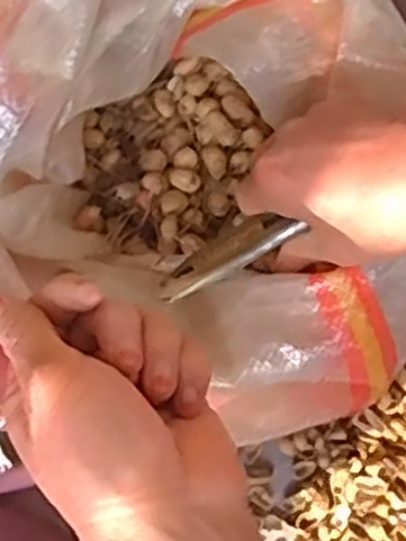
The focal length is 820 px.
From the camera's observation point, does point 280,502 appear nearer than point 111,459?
No

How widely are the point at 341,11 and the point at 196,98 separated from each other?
0.101 metres

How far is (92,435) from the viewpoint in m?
0.274

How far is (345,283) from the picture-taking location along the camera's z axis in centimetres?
39.7

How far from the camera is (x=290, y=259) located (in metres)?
0.422

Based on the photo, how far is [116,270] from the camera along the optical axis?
438mm

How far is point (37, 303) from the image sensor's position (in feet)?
1.069

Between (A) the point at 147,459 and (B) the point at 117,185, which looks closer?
(A) the point at 147,459

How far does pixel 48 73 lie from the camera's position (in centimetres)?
35.7

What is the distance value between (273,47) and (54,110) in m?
0.121

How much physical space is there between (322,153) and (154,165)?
0.438ft

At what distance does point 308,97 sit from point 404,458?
38.8 cm

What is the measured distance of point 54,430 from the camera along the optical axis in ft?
0.917

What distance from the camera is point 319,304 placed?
1.311 feet

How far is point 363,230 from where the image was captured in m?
0.358

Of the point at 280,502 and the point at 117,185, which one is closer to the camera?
the point at 117,185

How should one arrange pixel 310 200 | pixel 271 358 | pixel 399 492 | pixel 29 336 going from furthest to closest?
1. pixel 399 492
2. pixel 271 358
3. pixel 310 200
4. pixel 29 336

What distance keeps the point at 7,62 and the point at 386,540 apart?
1.716ft

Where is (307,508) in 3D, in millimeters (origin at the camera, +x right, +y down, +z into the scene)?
(90, 203, 718)

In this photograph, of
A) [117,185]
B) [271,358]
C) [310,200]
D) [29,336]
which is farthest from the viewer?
[117,185]

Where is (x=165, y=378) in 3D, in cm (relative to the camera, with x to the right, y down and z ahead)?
(-1.4, 4.0, 31.4)

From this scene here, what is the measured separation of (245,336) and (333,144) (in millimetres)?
114

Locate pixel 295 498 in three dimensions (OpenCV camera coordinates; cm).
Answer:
(7.9, 19.6, 72.2)
